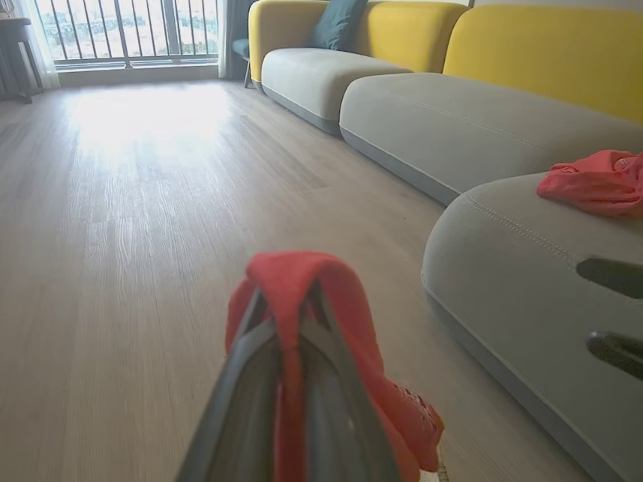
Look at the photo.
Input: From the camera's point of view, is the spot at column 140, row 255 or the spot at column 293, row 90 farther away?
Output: The spot at column 293, row 90.
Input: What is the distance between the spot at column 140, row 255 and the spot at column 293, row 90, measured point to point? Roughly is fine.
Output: 5 feet.
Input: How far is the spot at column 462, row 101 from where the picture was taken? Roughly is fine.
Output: 4 feet.
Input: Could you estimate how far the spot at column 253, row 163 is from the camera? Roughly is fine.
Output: 6 feet.
